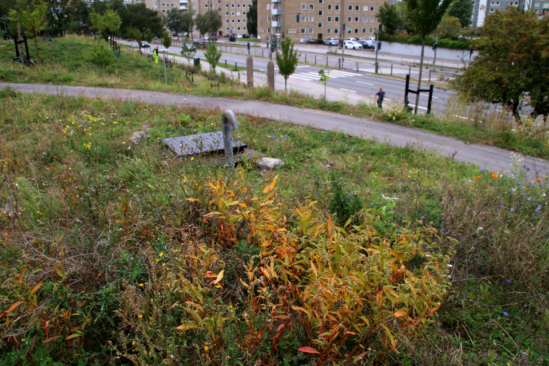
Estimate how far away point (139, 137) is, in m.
6.99
